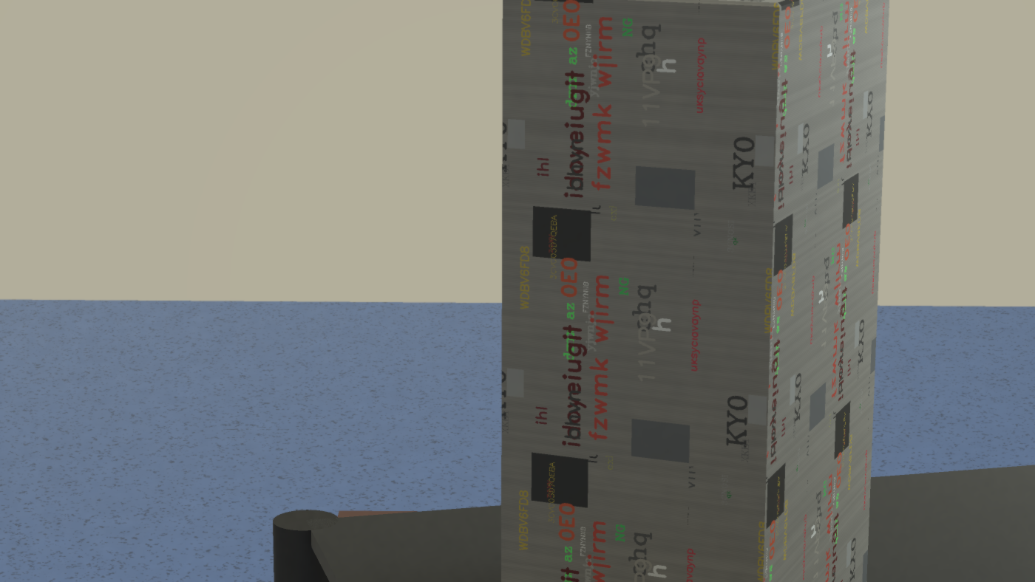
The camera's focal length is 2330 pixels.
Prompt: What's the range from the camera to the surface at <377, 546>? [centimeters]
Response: 67.2

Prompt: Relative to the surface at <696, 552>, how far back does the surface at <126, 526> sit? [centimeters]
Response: 303.5

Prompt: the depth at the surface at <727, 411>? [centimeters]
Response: 52.7

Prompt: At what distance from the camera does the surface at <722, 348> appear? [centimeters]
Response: 52.4

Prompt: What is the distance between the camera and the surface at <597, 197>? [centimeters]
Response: 52.9

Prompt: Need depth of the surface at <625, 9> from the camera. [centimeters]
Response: 51.7

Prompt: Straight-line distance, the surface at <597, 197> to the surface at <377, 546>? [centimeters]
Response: 18.2

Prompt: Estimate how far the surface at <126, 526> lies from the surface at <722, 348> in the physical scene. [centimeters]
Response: 313.5

